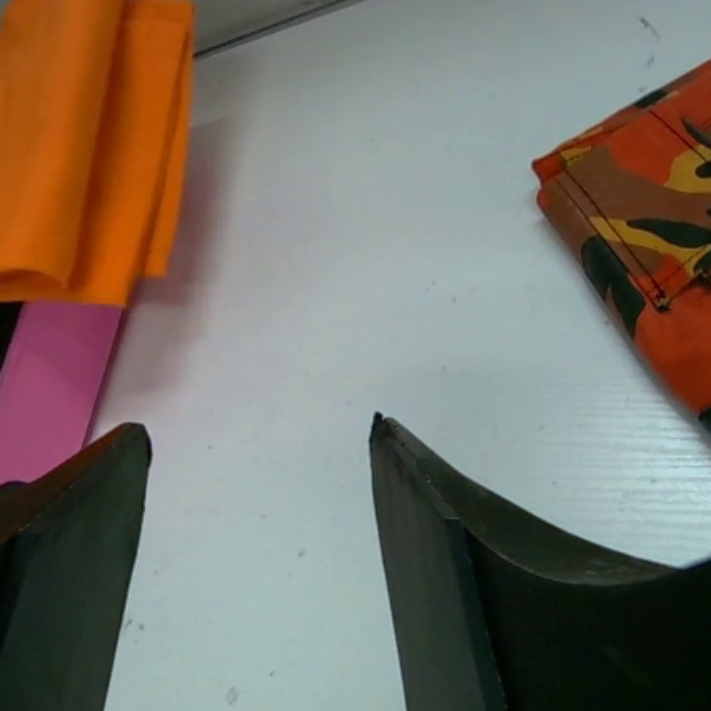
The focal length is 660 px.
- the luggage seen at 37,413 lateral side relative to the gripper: left
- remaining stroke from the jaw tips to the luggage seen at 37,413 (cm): 16.9
